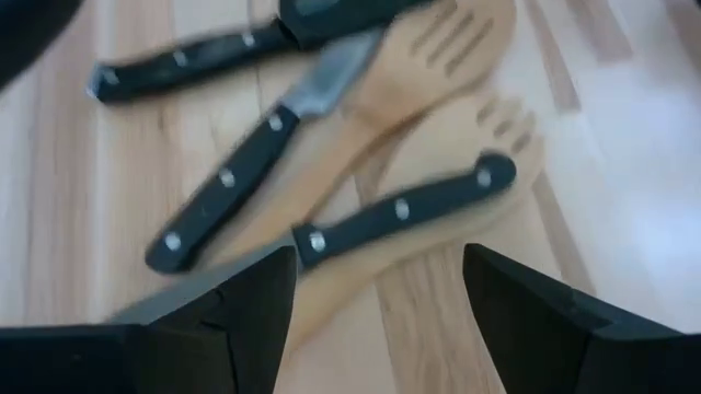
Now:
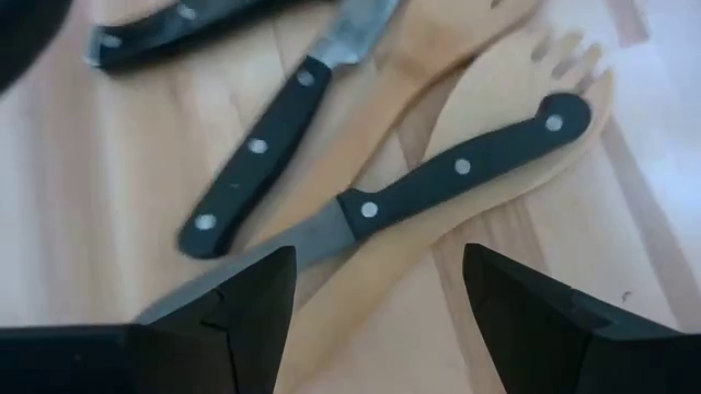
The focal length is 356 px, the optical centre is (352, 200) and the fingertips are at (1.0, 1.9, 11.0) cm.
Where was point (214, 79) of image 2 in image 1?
[198, 116]
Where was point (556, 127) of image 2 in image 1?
[486, 179]
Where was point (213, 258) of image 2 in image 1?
[176, 274]
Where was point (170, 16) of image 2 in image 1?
[166, 60]
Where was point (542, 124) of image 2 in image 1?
[475, 175]
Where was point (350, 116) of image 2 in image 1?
[311, 159]
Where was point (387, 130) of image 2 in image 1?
[344, 172]
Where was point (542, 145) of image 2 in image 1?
[474, 194]
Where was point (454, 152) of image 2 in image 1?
[400, 195]
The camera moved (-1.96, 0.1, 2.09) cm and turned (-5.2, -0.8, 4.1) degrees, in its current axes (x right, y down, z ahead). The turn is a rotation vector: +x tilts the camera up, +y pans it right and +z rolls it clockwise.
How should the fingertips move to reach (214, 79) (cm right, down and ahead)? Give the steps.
Match in image 1: (198, 116)
Lens distortion: small
Without the rotation = (198, 116) rotated by (5.2, 0.8, -4.1) degrees = (193, 93)
Parallax in x = 193 - 214 = -21 px
Pixels from centre = 193 - 352 = -159 px
Depth = (focal length * move right - pixels from centre * move ahead) / parallax = (356 * (-1.96) - (-159) * 2.09) / (-21) = (-697.76 - (-332.31)) / (-21) = -365.45 / (-21) = 17.4 cm
Right of the camera = (x - centre x) * depth / focal length = (214 - 352) * 17.4 / 356 = -6.7 cm
Down from the camera = (y - centre y) * depth / focal length = (79 - 200) * 17.4 / 356 = -5.9 cm
From the fingertips = (right, down, depth) - fingertips = (-6.7, -5.9, 17.4) - (1.0, 1.9, 11.0) = (-7.7, -7.8, 6.4) cm
Is that point where the fingertips would close? no
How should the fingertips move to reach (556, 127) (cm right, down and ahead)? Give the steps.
Match in image 1: (486, 179)
Lens distortion: small
Without the rotation = (486, 179) rotated by (5.2, 0.8, -4.1) degrees = (490, 136)
Parallax in x = 490 - 556 = -66 px
Pixels from centre = 490 - 352 = 138 px
Depth = (focal length * move right - pixels from centre * move ahead) / parallax = (356 * (-1.96) - 138 * 2.09) / (-66) = (-697.76 - 288.42) / (-66) = -986.18 / (-66) = 14.9 cm
Right of the camera = (x - centre x) * depth / focal length = (556 - 352) * 14.9 / 356 = 8.5 cm
Down from the camera = (y - centre y) * depth / focal length = (127 - 200) * 14.9 / 356 = -3.1 cm
From the fingertips = (right, down, depth) - fingertips = (8.5, -3.1, 14.9) - (1.0, 1.9, 11.0) = (7.5, -5.0, 3.9) cm
Is that point where the fingertips would close? no
